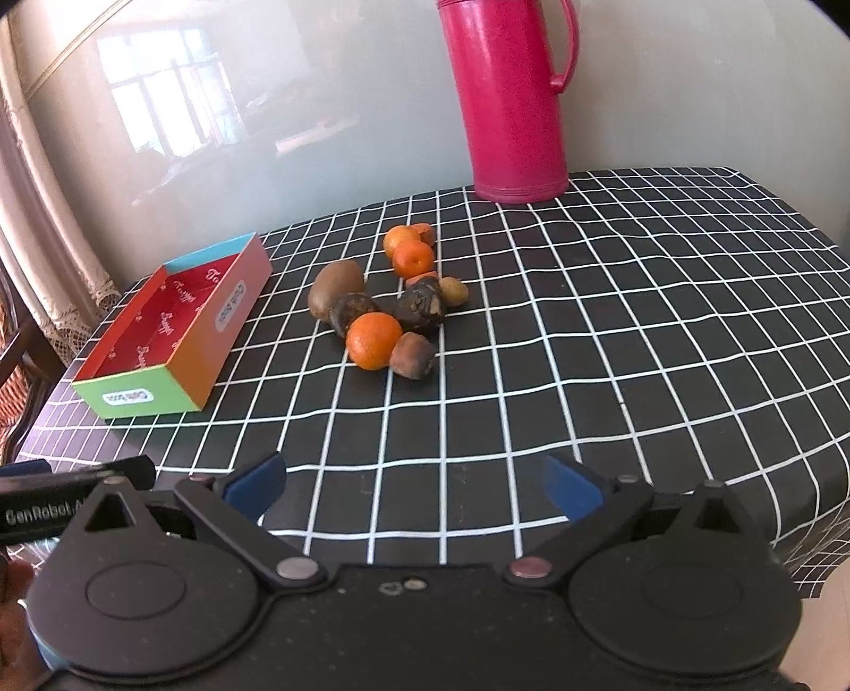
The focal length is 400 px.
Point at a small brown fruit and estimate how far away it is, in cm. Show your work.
Location: (411, 361)
Edges: (406, 378), (421, 336)
Size in pixels = √((421 - 406)² + (378 - 336)²) = 45 px
Actual size ≈ 3.0 cm
Distance = focal length · actual size / size in pixels = 400 · 3.0 / 45 = 26.7 cm
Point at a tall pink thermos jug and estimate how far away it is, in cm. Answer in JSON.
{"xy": [509, 85], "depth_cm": 36.8}
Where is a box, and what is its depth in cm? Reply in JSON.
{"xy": [149, 344], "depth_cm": 41.9}
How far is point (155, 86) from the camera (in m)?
0.430
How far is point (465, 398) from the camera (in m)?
0.260
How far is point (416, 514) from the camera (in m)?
0.206
